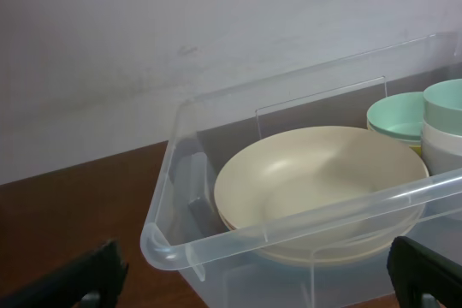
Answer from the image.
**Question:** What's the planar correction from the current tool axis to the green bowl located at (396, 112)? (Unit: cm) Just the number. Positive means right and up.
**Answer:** +19.7, -4.9

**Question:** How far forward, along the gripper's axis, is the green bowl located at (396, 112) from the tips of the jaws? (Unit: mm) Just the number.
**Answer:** 315

